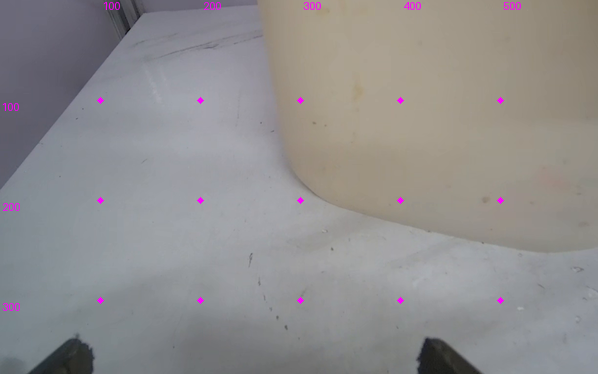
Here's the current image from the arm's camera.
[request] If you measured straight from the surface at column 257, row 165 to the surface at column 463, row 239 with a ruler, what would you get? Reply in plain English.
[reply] In the real scene, the surface at column 257, row 165 and the surface at column 463, row 239 are separated by 127mm, point to point.
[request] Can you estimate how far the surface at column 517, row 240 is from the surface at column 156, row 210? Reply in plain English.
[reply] The real-world distance between the surface at column 156, row 210 and the surface at column 517, row 240 is approximately 198mm.
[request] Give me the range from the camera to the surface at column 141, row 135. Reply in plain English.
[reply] The distance between the lens and the surface at column 141, row 135 is 256mm.
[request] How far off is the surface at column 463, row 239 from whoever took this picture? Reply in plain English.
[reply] From the lens, the surface at column 463, row 239 is about 184mm away.
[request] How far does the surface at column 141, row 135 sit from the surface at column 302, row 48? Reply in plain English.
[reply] The segment joining the surface at column 302, row 48 and the surface at column 141, row 135 has a length of 187mm.
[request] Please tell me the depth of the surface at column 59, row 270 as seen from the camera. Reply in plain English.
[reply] The camera depth at the surface at column 59, row 270 is 183mm.
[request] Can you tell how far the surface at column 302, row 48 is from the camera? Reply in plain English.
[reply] The z-distance from the camera to the surface at column 302, row 48 is 123mm.
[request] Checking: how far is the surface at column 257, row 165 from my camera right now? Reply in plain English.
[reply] The distance from the camera to the surface at column 257, row 165 is 226mm.
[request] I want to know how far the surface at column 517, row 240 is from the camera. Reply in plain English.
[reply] The camera depth at the surface at column 517, row 240 is 169mm.
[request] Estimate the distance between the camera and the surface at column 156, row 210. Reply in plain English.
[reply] Measured from the camera, the surface at column 156, row 210 is 207mm away.
